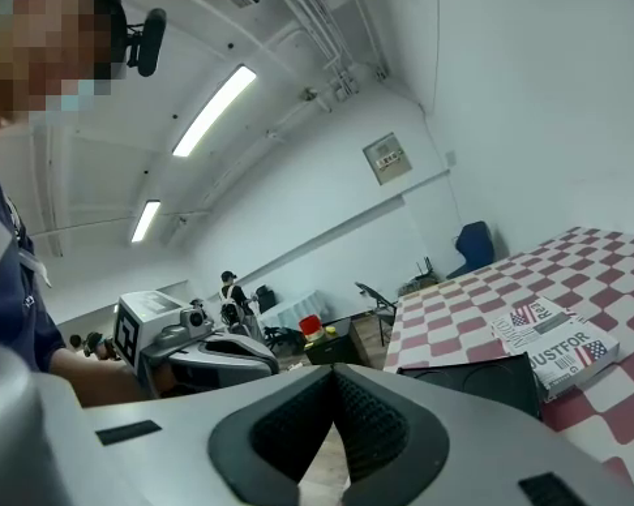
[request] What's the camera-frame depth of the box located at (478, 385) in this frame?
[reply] From the lens, the box located at (478, 385) is about 8.2 in away.
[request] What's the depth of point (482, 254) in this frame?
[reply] From the lens, point (482, 254) is about 59.1 in away.
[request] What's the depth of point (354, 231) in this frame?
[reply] From the lens, point (354, 231) is about 108.0 in away.
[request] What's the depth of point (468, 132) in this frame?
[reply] From the lens, point (468, 132) is about 48.3 in away.
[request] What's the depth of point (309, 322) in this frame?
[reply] From the lens, point (309, 322) is about 66.8 in away.
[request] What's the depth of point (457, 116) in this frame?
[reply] From the lens, point (457, 116) is about 49.9 in away.
